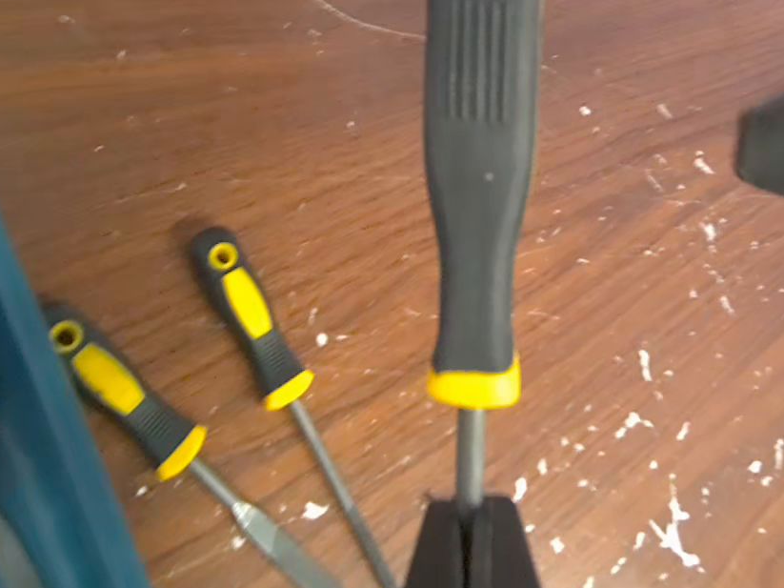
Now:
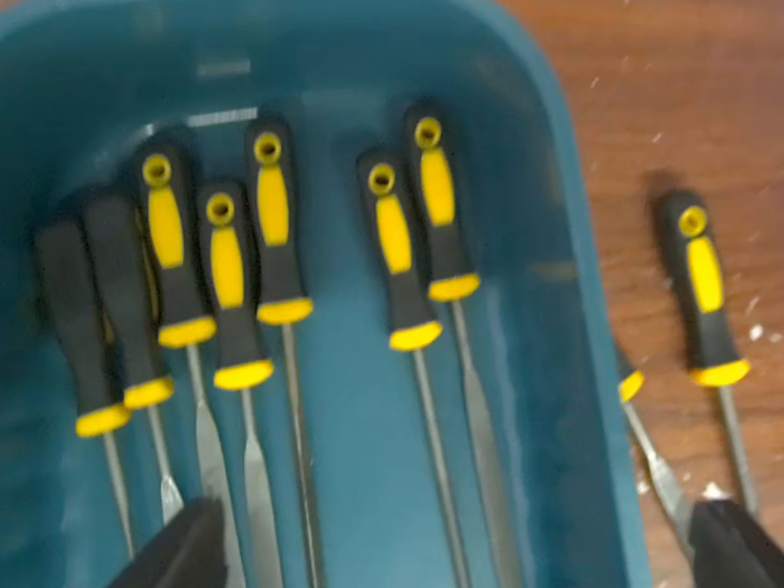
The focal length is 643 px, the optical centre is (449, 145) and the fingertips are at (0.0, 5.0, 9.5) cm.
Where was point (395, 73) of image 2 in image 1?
out of view
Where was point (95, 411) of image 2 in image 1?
out of view
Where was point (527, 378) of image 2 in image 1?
[61, 488]
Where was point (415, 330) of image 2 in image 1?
out of view
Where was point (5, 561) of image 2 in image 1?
out of view
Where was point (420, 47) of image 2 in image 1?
out of view
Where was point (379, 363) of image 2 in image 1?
out of view
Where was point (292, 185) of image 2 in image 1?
out of view
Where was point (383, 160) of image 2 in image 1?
out of view
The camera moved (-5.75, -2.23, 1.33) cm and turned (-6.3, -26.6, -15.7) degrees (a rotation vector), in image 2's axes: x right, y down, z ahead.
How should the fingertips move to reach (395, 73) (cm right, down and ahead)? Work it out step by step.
Match in image 1: out of view, so can't triangulate
Depth ≈ 21.6 cm
Right of the camera ≈ -1.8 cm
Down from the camera ≈ -2.2 cm
Offset = (right, down, depth) − fingertips = (-1.8, -2.2, 21.6) − (0.0, 5.0, 9.5) = (-1.8, -7.2, 12.1) cm
Would closing now pinch that exact spot? no
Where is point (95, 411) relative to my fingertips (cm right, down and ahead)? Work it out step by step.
Match in image 1: out of view, so can't triangulate
Depth ≈ 18.5 cm
Right of the camera ≈ -10.2 cm
Down from the camera ≈ 7.1 cm
Offset = (right, down, depth) − fingertips = (-10.2, 7.1, 18.5) − (0.0, 5.0, 9.5) = (-10.2, 2.1, 9.0) cm
Would closing now pinch that exact spot? no
